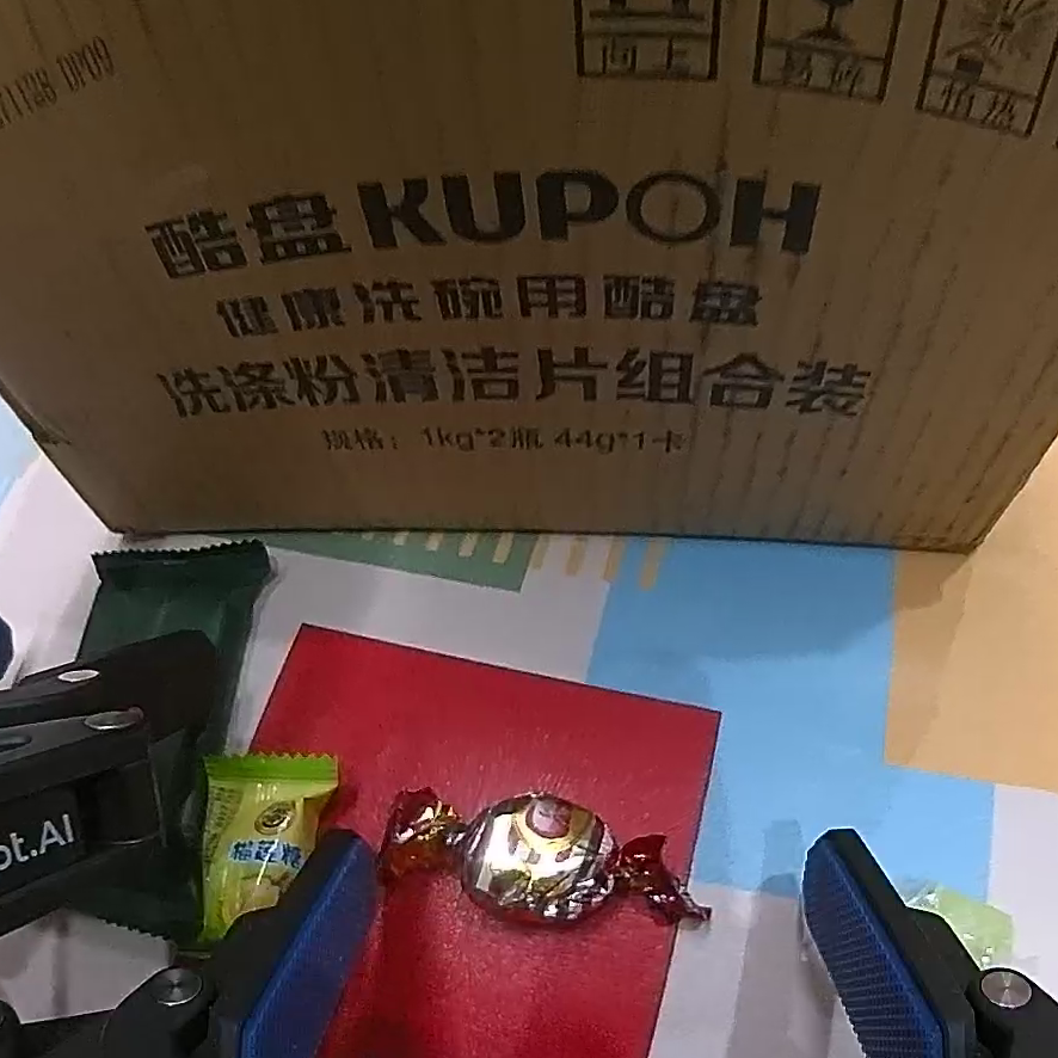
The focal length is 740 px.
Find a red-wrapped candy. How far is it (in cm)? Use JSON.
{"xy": [535, 857], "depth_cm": 11.9}
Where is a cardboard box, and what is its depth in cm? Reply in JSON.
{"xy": [563, 173], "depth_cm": 8.5}
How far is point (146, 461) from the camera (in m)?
0.145
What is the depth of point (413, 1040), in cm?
11.9
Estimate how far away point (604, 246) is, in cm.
9.6
